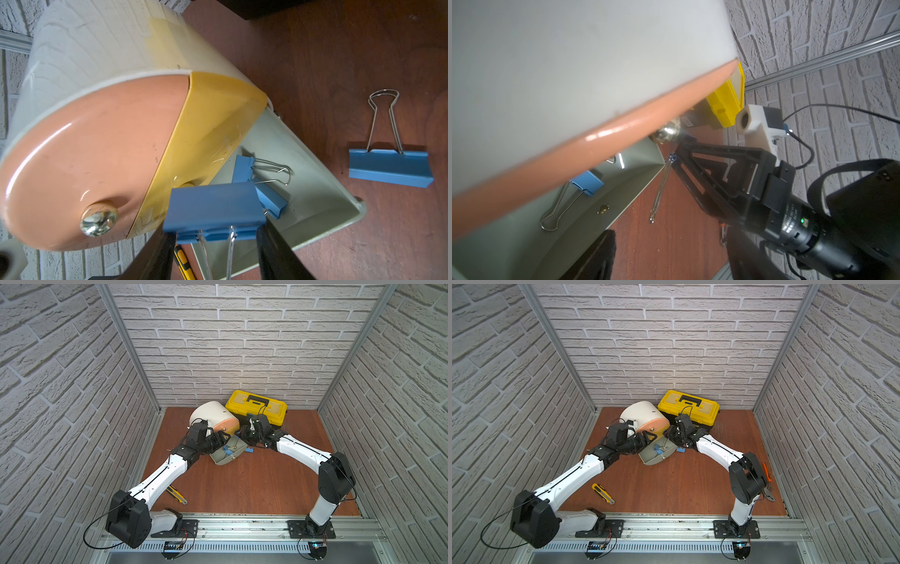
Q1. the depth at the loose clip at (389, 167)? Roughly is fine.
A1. I'd estimate 144 millimetres.

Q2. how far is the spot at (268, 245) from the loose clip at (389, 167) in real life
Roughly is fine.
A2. It comes to 156 millimetres.

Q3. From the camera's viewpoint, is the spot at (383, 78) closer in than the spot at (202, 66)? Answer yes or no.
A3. No

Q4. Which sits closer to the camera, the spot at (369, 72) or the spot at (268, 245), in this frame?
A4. The spot at (268, 245), I think.

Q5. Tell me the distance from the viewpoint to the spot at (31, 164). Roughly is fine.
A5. I'd estimate 69 millimetres.

